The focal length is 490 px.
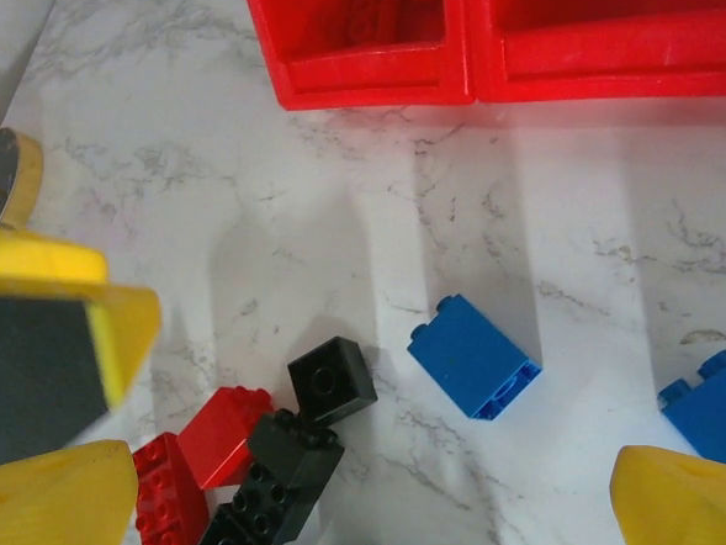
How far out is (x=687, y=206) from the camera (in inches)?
7.53

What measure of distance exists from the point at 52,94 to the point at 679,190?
582mm

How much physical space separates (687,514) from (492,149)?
19.7 cm

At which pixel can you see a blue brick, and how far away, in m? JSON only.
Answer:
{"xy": [473, 355], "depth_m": 0.184}

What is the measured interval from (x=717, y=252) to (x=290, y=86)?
221 mm

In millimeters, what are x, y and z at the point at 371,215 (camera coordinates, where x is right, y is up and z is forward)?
(5, 31, 267)

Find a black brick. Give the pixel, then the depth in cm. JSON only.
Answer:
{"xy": [332, 380], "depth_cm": 22.3}

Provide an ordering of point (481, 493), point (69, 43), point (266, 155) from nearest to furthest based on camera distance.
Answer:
point (481, 493) → point (266, 155) → point (69, 43)

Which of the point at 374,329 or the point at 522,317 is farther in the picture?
the point at 374,329

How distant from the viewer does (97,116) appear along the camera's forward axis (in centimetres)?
45.4

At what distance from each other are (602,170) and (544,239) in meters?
0.04

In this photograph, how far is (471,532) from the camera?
0.640 feet

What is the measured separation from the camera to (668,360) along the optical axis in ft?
0.59

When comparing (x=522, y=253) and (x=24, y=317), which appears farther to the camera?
(x=522, y=253)

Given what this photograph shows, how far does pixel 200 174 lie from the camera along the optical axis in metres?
0.35

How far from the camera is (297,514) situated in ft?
0.73

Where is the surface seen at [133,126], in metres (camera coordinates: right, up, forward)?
(-0.195, 0.124, 0.416)

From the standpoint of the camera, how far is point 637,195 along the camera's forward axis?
202 mm

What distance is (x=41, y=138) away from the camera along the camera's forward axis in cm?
50.0
